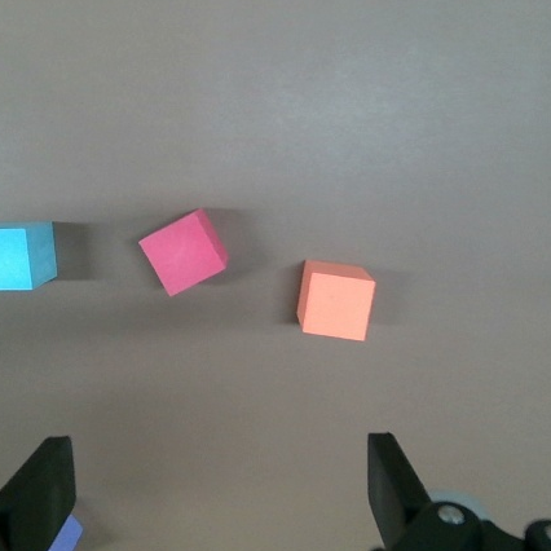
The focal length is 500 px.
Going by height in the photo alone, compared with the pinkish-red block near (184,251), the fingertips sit lower.
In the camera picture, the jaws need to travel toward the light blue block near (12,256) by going up.
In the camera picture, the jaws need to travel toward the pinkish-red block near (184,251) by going up.
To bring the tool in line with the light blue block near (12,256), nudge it left.
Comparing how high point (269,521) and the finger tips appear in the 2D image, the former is lower.
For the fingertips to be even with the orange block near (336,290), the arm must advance 29.8 cm.
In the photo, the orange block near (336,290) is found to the right of the gripper.
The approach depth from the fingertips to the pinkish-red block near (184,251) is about 30.0 cm.
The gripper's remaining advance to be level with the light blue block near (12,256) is 30.2 cm.
